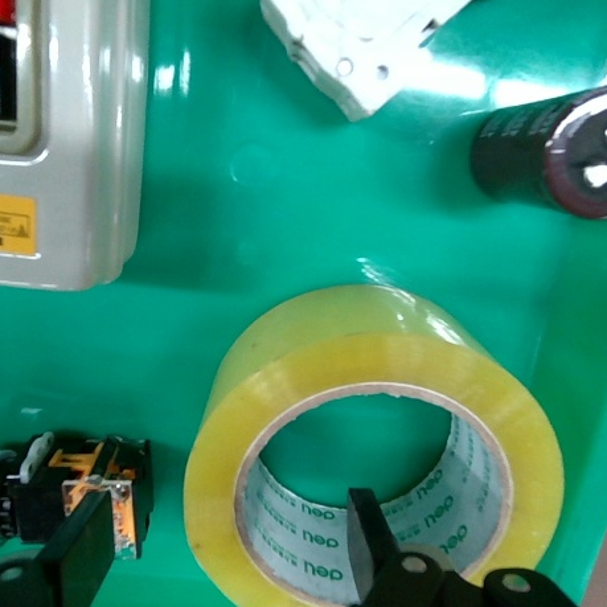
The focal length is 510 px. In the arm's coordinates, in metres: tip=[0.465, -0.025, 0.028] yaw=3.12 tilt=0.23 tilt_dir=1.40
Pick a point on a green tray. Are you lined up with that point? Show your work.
Green tray: at (208, 270)
Spot straight below the gripper: (231, 508)
Error right in the image ~ -0.009 m
Error up in the image ~ 0.070 m
Image right, in the arm's axes = (cos(yaw), sin(yaw)) = (cos(3.12), sin(3.12)) = (-1.000, 0.022)
Image up, in the arm's axes = (-sin(yaw), cos(yaw)) = (-0.022, -1.000)
Move = error right * image right + error up * image up = -0.009 * (-1.000, 0.022) + 0.070 * (-0.022, -1.000) = (0.007, -0.070) m
Goal = tip + move = (0.465, -0.025) + (0.007, -0.070) = (0.472, -0.095) m
Distance to move = sqrt(0.007**2 + (-0.070)**2) = 0.070 m
Lined up (within 0.02 m)? 0.070 >= 0.02, so no
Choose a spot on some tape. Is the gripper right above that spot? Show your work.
Tape: at (372, 448)
Spot straight below the gripper: (231, 508)
Error right in the image ~ 0.051 m
Error up in the image ~ -0.002 m
Image right, in the arm's axes = (cos(yaw), sin(yaw)) = (cos(3.12), sin(3.12)) = (-1.000, 0.022)
Image up, in the arm's axes = (-sin(yaw), cos(yaw)) = (-0.022, -1.000)
Move = error right * image right + error up * image up = 0.051 * (-1.000, 0.022) + (-0.002) * (-0.022, -1.000) = (-0.051, 0.003) m
Goal = tip + move = (0.465, -0.025) + (-0.051, 0.003) = (0.414, -0.022) m
Distance to move = sqrt((-0.051)**2 + 0.003**2) = 0.051 m
Lined up (within 0.02 m)? 0.051 >= 0.02, so no
